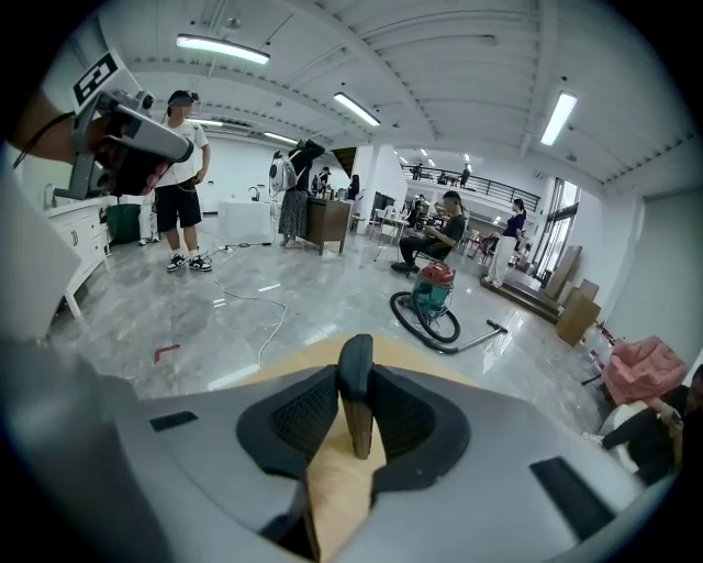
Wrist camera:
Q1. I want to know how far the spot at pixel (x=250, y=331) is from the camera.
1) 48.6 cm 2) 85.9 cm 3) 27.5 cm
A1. 2

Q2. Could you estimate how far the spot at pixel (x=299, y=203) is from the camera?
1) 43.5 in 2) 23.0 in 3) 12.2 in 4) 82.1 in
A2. 4

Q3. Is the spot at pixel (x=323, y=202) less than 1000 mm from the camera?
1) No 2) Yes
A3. 1

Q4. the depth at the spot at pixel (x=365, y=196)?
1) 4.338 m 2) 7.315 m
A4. 1

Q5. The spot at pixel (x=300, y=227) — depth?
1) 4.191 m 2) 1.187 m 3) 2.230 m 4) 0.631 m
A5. 3

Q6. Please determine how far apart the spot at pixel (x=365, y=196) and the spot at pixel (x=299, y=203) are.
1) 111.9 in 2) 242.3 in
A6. 1

